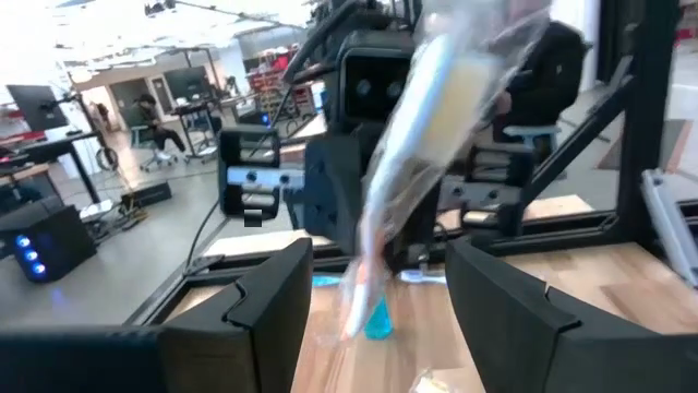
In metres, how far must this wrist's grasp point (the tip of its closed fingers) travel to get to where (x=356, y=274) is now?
0.04

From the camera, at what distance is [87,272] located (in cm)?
273.5

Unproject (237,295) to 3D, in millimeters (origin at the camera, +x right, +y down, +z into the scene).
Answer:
(-23, 19, 70)

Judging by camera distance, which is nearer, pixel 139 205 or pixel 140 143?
pixel 139 205

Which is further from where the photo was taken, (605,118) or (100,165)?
(100,165)

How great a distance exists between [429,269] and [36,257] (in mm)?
3225

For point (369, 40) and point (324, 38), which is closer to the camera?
point (369, 40)

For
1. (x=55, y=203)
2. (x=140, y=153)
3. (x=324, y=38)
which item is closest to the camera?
(x=324, y=38)

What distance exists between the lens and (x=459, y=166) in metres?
0.21

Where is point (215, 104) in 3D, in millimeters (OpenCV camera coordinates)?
(-1792, -1255, 4645)

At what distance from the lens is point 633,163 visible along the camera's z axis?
1.554 feet

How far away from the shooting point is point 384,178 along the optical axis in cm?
9.9

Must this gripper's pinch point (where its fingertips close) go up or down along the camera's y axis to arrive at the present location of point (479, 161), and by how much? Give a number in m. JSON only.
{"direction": "up", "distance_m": 0.042}

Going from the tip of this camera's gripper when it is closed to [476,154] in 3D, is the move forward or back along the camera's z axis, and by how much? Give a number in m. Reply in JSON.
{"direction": "forward", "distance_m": 0.096}

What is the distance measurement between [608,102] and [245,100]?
4.72 m

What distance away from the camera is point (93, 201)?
3671mm

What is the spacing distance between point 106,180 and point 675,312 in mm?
4644

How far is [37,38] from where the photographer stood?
3.71 metres

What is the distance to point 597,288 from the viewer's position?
442 millimetres

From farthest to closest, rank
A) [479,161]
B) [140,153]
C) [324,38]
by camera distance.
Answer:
[140,153] > [324,38] > [479,161]

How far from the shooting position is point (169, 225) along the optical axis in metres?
3.36

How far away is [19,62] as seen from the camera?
11.634ft

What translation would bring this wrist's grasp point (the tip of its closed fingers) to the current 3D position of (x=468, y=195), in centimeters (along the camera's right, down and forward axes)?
(5.8, -2.1, 9.6)

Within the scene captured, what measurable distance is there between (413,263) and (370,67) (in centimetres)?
41.1

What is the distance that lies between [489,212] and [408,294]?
31.7cm

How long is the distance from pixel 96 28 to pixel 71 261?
2.84 metres

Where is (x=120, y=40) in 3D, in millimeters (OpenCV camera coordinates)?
(-2747, -1885, 4161)
